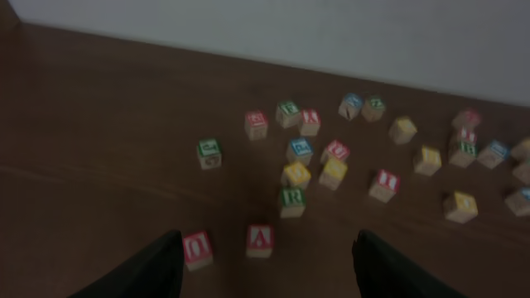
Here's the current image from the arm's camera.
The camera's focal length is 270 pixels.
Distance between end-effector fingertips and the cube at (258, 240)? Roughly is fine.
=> Approx. 235 mm
